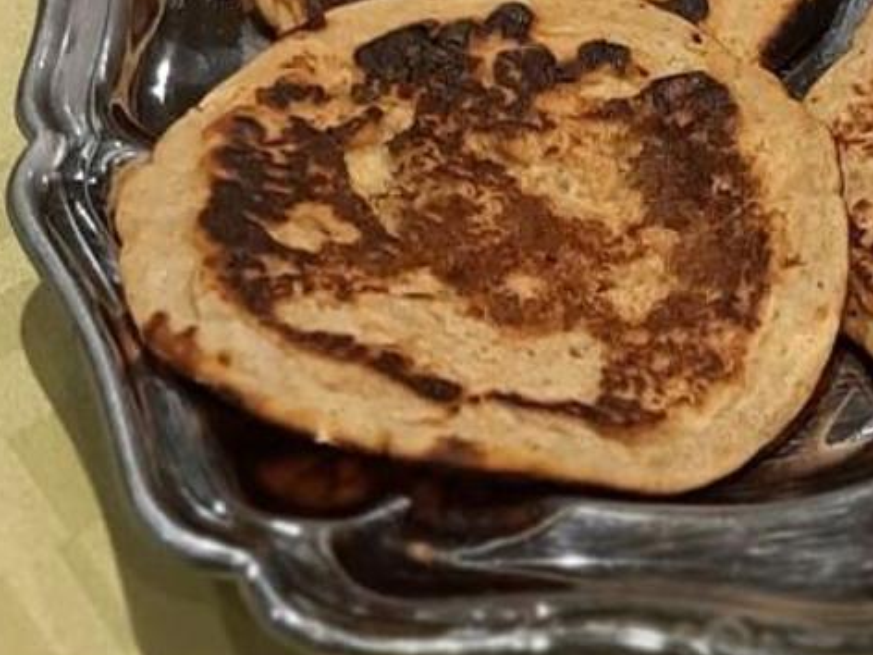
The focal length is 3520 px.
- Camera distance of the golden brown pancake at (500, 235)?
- That's 48.3 centimeters.
